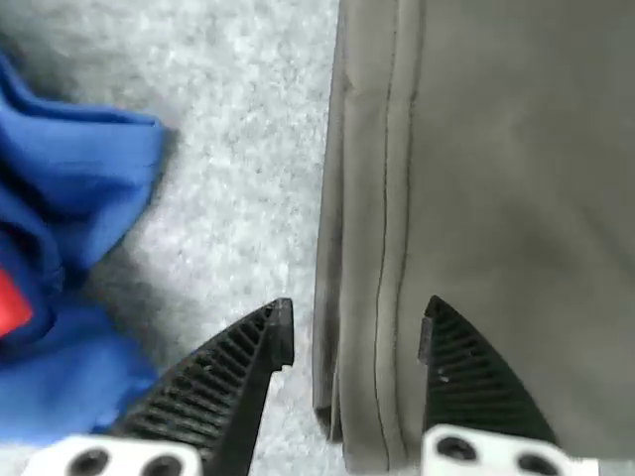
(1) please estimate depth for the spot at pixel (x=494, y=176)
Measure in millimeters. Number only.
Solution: 134
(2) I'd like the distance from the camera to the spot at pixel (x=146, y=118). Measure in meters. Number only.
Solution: 0.12
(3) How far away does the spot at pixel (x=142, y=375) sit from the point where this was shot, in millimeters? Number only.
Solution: 131
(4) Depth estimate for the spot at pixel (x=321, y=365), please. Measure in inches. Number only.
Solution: 6
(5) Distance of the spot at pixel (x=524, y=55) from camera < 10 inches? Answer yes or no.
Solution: yes
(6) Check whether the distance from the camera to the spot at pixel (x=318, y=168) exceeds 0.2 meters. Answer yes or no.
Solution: no
